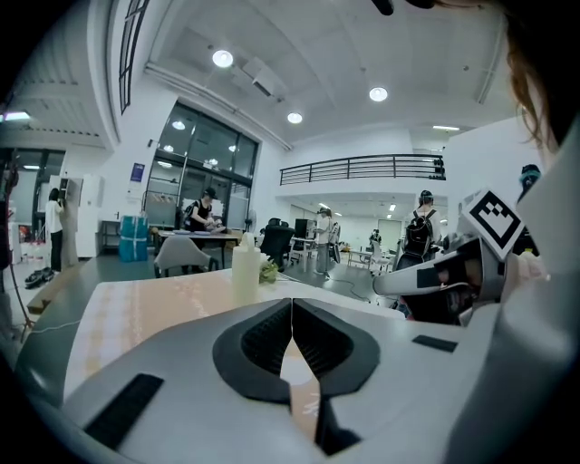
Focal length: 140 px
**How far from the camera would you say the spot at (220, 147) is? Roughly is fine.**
about 4.07 meters

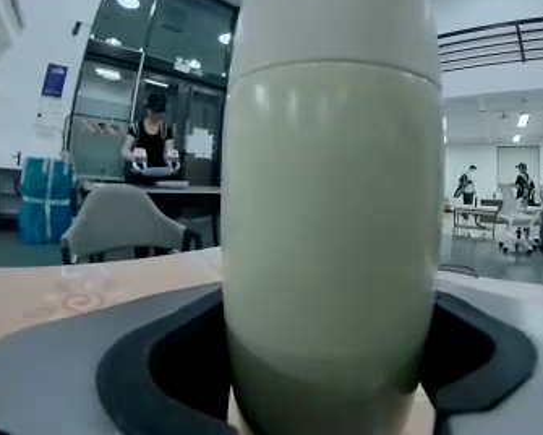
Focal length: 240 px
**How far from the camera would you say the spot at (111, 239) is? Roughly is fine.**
about 0.98 meters

